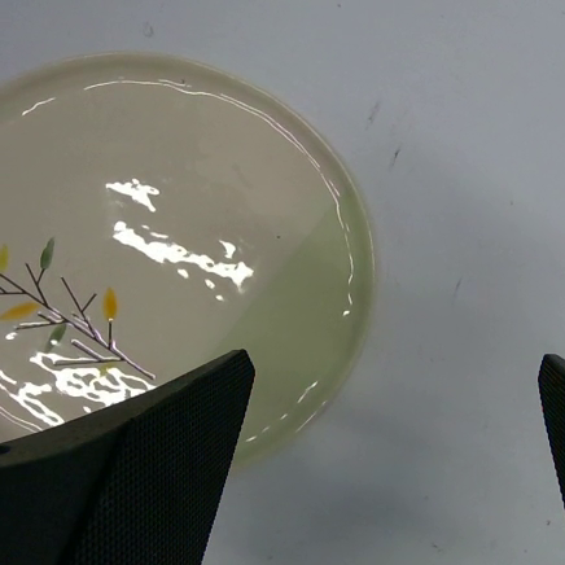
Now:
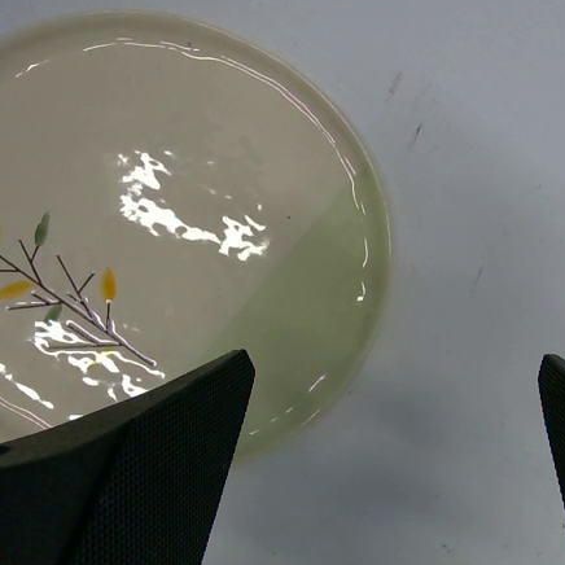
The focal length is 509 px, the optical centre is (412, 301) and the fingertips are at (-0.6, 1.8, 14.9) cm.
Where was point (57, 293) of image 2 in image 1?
[61, 313]
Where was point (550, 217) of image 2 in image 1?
[521, 233]
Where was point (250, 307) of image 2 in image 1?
[244, 322]
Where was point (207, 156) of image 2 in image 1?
[201, 182]
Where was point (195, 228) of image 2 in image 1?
[189, 249]
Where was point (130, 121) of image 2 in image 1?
[127, 152]
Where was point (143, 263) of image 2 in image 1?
[142, 284]
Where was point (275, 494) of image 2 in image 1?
[269, 499]
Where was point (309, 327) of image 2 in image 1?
[299, 338]
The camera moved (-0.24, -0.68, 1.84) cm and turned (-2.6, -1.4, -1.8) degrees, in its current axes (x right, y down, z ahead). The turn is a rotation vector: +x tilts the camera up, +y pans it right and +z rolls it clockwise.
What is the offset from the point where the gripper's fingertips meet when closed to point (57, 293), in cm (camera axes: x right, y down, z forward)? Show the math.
In image 1: (61, 313)
Lens distortion: small
Corrected for the turn = (61, 313) rotated by (2.6, 1.4, 1.8) degrees = (79, 279)
Shift in x = 79 − 57 = 22 px
Pixels from centre = 79 − 412 = -333 px
Depth = (focal length × move right − pixels from centre × move ahead) / shift = (509 × (-0.24) − (-333) × 1.84) / 22 = (-122.16 − (-612.72)) / 22 = 490.56 / 22 = 22.3 cm
Right of the camera ≈ -15.8 cm
Down from the camera ≈ -0.4 cm
Offset = (right, down, depth) − fingertips = (-15.8, -0.4, 22.3) − (-0.6, 1.8, 14.9) = (-15.2, -2.2, 7.4) cm
Would closing now pinch that exact spot? no
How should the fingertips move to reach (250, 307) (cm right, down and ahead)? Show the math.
In image 1: (244, 322)
Lens distortion: small
Corrected for the turn = (244, 322) rotated by (2.6, 1.4, 1.8) degrees = (258, 294)
Shift in y = 294 − 307 = -13 px
Pixels from centre = 294 − 301 = -7 px
Depth = (focal length × move down − pixels from centre × move ahead) / shift = (509 × (-0.68) − (-7) × 1.84) / (-13) = (-346.12 − (-12.88)) / (-13) = -333.24 / (-13) = 25.6 cm
Right of the camera = (x − centre x) × depth / focal length = (250 − 412) × 25.6 / 509 = -8.1 cm
Down from the camera = (y − centre y) × depth / focal length = (307 − 301) × 25.6 / 509 = 0.3 cm
Offset = (right, down, depth) − fingertips = (-8.1, 0.3, 25.6) − (-0.6, 1.8, 14.9) = (-7.5, -1.5, 10.7) cm
Would closing now pinch that exact spot? no
